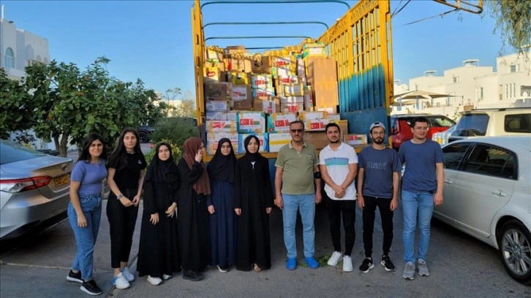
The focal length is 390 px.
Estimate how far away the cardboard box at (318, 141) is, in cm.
521.9
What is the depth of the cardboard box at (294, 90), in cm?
680.5
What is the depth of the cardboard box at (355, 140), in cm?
530.5
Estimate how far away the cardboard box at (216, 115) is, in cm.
527.3
